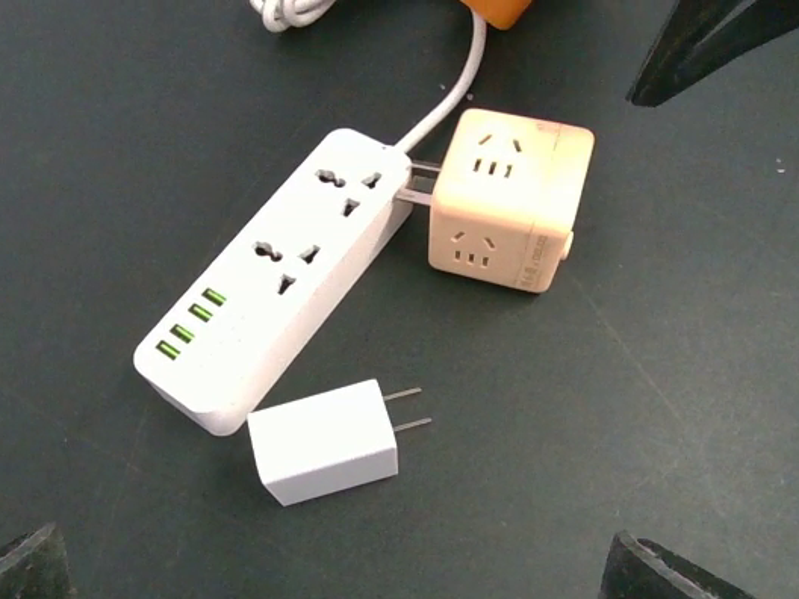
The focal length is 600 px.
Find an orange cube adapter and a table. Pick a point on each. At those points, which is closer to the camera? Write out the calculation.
Orange cube adapter: at (510, 204), depth ≈ 23.7 cm
Table: at (2, 227), depth ≈ 33.8 cm
Compare the depths: 23.7 < 33.8
Closer: orange cube adapter
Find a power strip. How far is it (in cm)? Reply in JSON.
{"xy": [280, 295], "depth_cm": 26.3}
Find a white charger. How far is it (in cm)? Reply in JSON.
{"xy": [321, 439], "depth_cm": 21.4}
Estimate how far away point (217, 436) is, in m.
0.27
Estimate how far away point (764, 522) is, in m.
0.23
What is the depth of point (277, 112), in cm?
35.0
